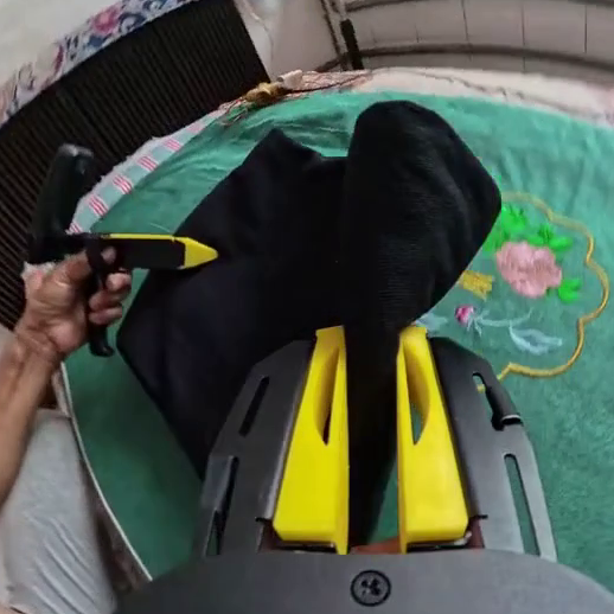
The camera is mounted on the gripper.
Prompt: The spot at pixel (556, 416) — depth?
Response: 0.202 metres

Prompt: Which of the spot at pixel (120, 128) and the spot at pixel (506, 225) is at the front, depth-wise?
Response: The spot at pixel (506, 225)

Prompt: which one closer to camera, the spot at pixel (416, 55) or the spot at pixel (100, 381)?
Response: The spot at pixel (100, 381)

